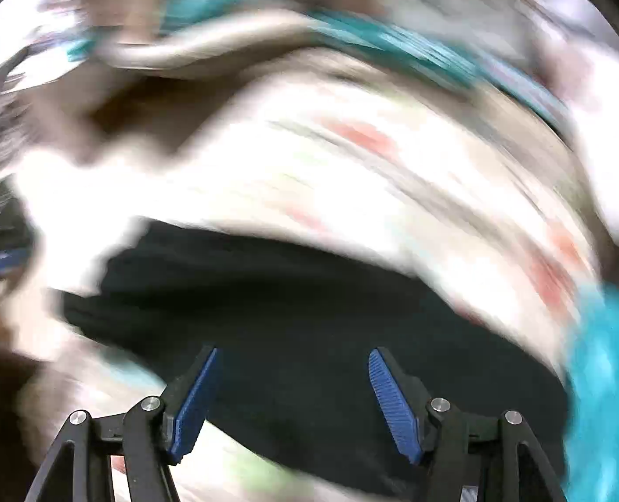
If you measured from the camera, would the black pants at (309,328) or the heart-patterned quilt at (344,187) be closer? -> black pants
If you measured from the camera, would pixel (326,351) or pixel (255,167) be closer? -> pixel (326,351)
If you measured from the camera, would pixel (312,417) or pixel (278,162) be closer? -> pixel (312,417)
